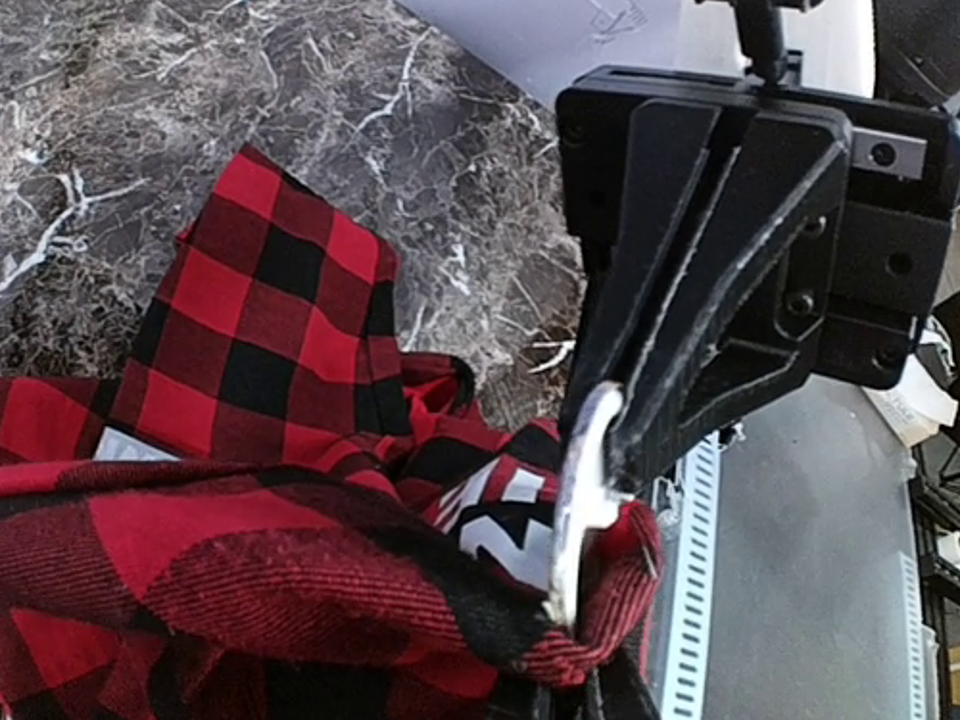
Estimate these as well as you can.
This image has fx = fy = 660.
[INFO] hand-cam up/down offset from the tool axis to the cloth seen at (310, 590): 0.4 centimeters up.
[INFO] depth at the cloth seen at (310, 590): 9.8 centimeters.
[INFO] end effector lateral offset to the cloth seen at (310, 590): 4.0 centimeters left.
